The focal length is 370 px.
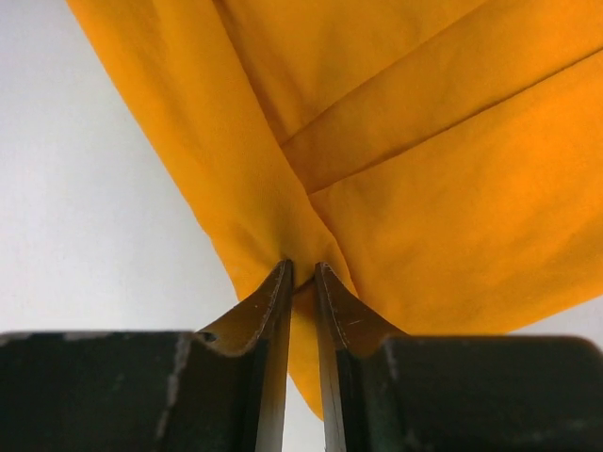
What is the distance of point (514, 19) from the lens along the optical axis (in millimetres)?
132

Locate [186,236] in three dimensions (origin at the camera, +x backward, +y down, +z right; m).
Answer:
(-0.171, 0.004, -0.056)

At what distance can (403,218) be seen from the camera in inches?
6.07

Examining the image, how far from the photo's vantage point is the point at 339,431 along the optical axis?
0.234 feet

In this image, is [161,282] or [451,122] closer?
[451,122]

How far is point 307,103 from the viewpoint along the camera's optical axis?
0.148 m

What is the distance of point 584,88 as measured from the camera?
0.134 m

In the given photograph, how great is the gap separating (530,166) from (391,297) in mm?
77

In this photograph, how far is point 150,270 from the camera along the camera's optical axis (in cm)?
17.8

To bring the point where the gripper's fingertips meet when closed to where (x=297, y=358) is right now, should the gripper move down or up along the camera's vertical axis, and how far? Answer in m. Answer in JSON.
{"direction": "down", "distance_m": 0.042}

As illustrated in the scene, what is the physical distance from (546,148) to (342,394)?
0.135 metres

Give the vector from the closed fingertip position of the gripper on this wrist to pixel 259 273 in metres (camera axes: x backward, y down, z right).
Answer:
(-0.013, 0.003, -0.019)

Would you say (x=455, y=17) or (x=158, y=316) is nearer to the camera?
(x=455, y=17)

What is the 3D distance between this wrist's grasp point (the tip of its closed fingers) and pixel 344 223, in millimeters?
27

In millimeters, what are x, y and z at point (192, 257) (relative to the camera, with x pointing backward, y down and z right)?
(-173, 14, -53)

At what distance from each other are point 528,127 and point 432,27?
52mm

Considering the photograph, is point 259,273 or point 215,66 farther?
point 259,273

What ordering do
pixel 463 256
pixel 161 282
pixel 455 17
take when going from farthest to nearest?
pixel 161 282
pixel 463 256
pixel 455 17

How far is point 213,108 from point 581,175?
14.5 centimetres

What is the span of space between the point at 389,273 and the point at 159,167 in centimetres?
11.2

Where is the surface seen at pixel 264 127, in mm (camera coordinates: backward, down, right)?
(-144, -40, -16)

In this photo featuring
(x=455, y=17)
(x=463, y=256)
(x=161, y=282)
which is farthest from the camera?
(x=161, y=282)

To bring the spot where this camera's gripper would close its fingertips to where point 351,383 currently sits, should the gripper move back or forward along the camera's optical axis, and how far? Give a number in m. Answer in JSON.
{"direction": "back", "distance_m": 0.100}

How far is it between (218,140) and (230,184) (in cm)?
1.8

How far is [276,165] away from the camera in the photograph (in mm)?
145

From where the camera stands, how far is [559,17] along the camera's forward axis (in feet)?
0.429

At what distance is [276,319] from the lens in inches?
3.53
